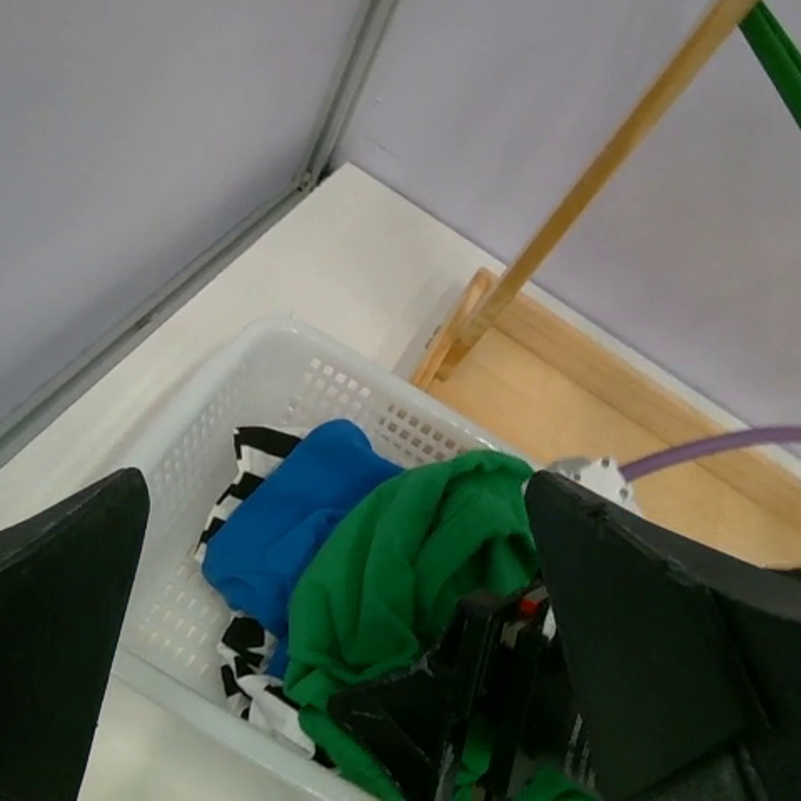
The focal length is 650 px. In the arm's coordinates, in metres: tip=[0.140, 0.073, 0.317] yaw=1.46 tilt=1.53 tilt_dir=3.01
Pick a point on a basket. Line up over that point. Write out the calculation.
Basket: at (267, 351)
Where the gripper would land: (188, 703)
Offset right in the picture ≈ 0.021 m
Offset up in the picture ≈ 0.242 m
Picture right, in the arm's axes = (cos(yaw), sin(yaw)) = (cos(1.46), sin(1.46)) = (0.111, 0.994)
Picture up, in the arm's axes = (-sin(yaw), cos(yaw)) = (-0.994, 0.111)
Move = offset right * picture right + offset up * picture up = 0.021 * (0.111, 0.994) + 0.242 * (-0.994, 0.111) = (-0.238, 0.048) m
Goal = tip + move = (0.140, 0.073) + (-0.238, 0.048) = (-0.098, 0.121) m
Distance to move = sqrt((-0.238)^2 + 0.048^2) = 0.243 m
Lined up already (within 0.02 m)? 0.243 >= 0.02, so no
